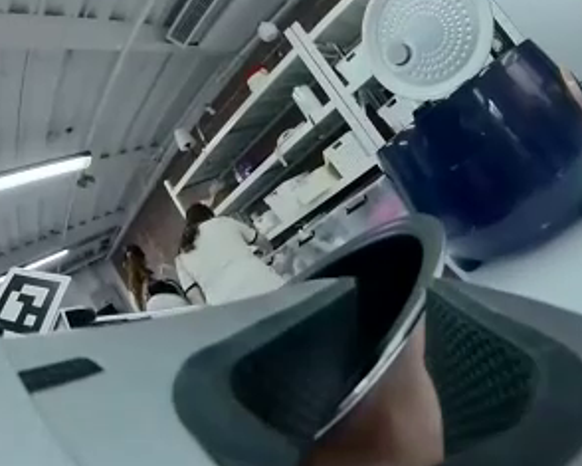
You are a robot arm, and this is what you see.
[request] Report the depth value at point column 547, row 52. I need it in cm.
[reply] ~87.9cm.
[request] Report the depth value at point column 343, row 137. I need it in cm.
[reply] ~173.9cm.
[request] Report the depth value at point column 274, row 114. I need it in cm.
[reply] ~242.4cm.
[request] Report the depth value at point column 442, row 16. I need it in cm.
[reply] ~38.4cm.
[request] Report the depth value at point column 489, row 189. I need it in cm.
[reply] ~24.8cm.
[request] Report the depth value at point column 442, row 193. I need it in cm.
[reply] ~29.0cm.
